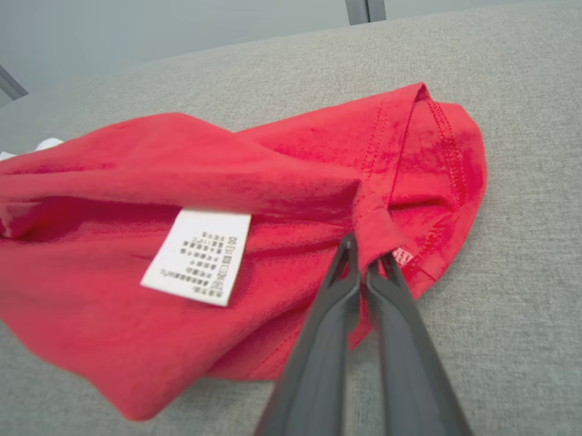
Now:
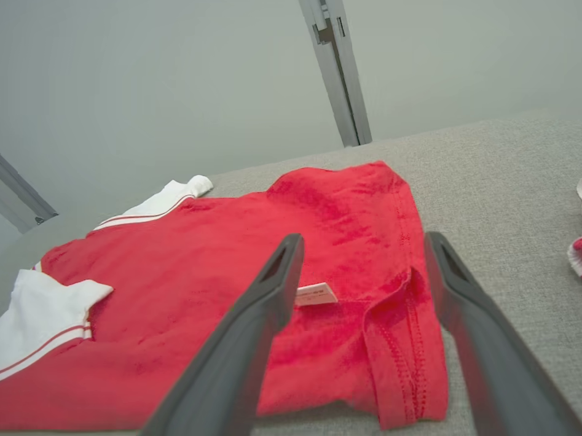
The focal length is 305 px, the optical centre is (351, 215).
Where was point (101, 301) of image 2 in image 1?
hidden
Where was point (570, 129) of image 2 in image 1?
out of view
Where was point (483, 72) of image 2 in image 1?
out of view
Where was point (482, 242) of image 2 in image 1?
[519, 130]
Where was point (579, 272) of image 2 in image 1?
out of view
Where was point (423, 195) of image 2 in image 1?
[446, 72]
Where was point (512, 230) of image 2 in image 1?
[561, 118]
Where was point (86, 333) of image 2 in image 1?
hidden
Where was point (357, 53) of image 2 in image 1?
out of view
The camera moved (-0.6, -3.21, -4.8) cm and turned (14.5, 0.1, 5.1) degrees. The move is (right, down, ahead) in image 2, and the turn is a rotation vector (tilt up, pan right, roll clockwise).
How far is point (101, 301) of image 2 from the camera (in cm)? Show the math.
In image 1: hidden, so can't triangulate
Depth ≈ 27.6 cm
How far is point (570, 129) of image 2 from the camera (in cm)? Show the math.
In image 1: out of view, so can't triangulate
Depth ≈ 32.9 cm
